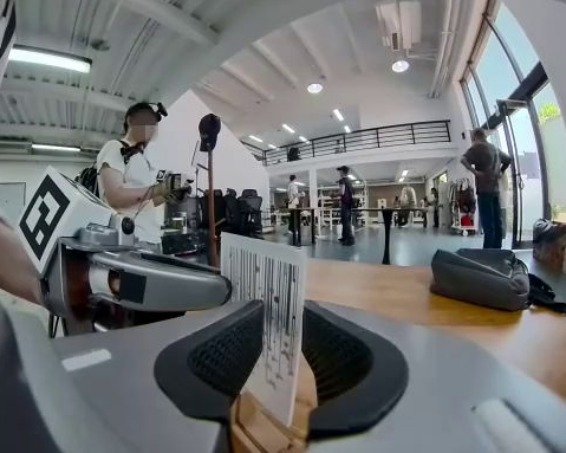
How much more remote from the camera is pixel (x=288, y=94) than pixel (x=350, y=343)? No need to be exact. It's 15 ft deeper.
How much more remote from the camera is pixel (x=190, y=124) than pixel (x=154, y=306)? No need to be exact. It's 9 ft deeper.
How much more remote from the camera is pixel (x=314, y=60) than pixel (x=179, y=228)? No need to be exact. It's 6 ft deeper.
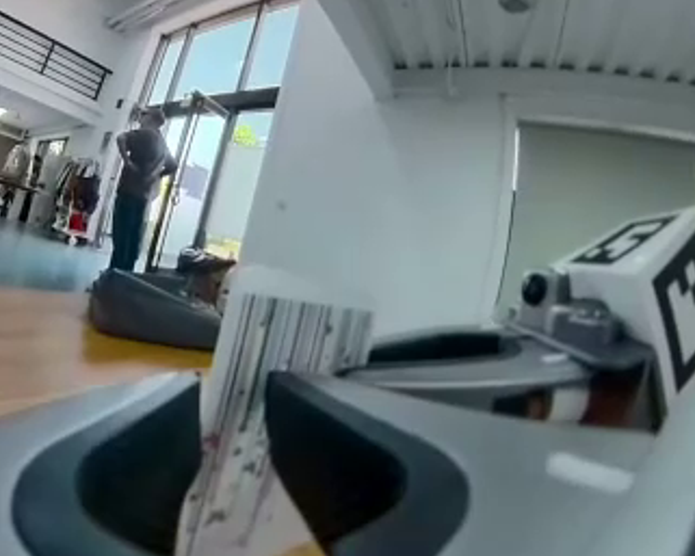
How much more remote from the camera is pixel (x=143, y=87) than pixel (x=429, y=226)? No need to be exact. It's 4 ft deeper.
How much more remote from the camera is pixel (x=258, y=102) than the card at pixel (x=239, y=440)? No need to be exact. It's 11 ft deeper.
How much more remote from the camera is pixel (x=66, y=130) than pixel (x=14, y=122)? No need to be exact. It's 3 ft deeper.
